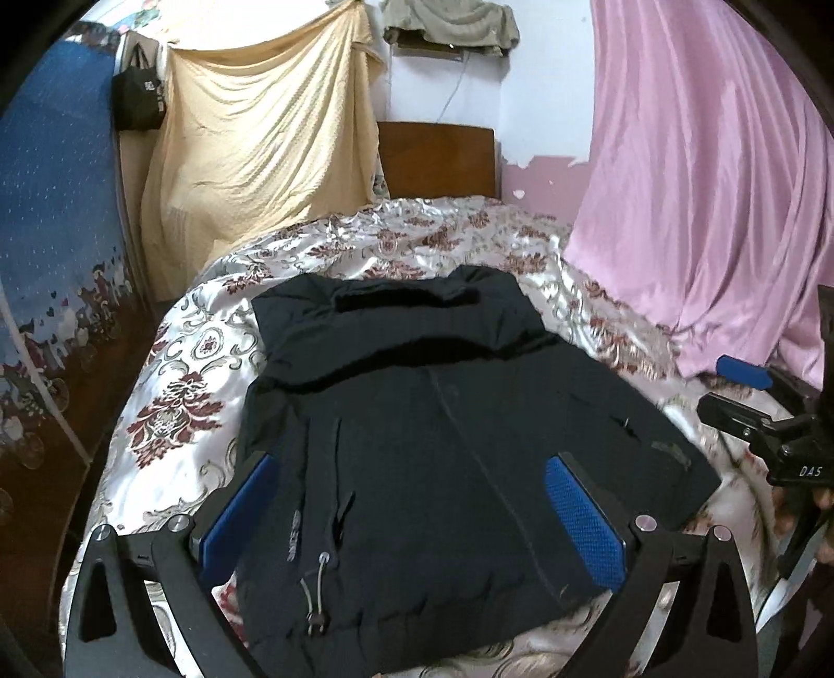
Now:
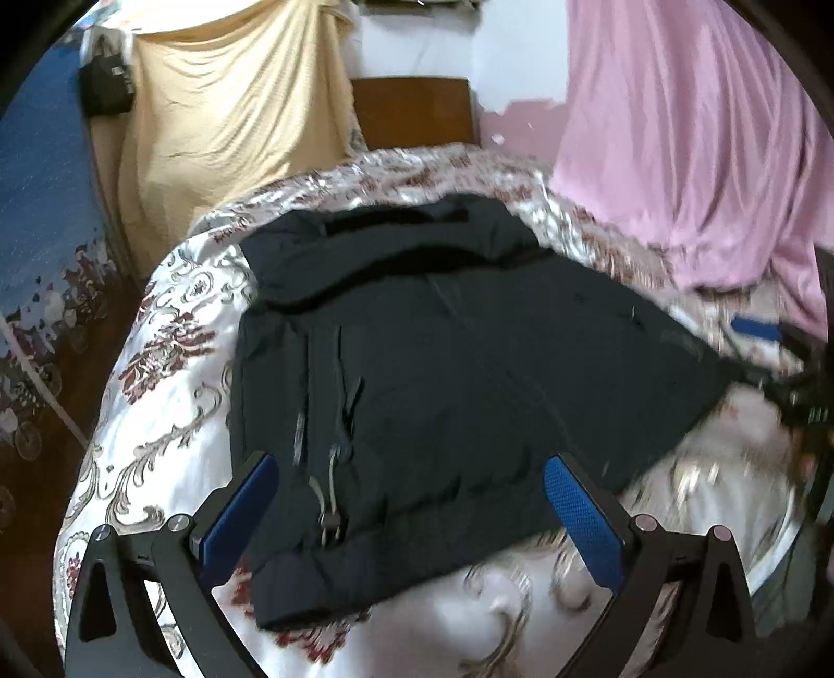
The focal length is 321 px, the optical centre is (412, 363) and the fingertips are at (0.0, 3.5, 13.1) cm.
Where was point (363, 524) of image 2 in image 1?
[342, 625]
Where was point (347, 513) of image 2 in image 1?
[330, 615]
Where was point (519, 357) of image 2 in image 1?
[506, 473]
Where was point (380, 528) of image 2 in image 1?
[357, 630]
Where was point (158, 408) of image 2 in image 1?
[166, 478]
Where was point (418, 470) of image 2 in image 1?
[393, 585]
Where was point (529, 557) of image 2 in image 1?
[475, 665]
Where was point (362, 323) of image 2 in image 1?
[361, 419]
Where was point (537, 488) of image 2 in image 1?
[495, 607]
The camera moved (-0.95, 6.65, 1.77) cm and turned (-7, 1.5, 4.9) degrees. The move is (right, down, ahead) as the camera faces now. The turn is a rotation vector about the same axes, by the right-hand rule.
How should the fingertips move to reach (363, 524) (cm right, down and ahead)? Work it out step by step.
Same point in image 1: (342, 625)
Lens distortion: too large to triangulate
Depth by eye ≈ 15.3 cm
Right of the camera ≈ -2.6 cm
Down from the camera ≈ 8.5 cm
From the fingertips = (right, down, depth) - fingertips = (-2.6, 8.5, 15.3) - (0.0, 3.5, 13.1) = (-2.6, 5.0, 2.2) cm
Between the fingers? no
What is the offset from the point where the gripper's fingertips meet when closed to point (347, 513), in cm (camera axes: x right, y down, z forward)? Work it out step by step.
Same point in image 1: (330, 615)
Lens distortion: too large to triangulate
Depth by eye ≈ 15.7 cm
Right of the camera ≈ -3.5 cm
Down from the camera ≈ 8.1 cm
From the fingertips = (right, down, depth) - fingertips = (-3.5, 8.1, 15.7) - (0.0, 3.5, 13.1) = (-3.5, 4.6, 2.6) cm
Between the fingers? no
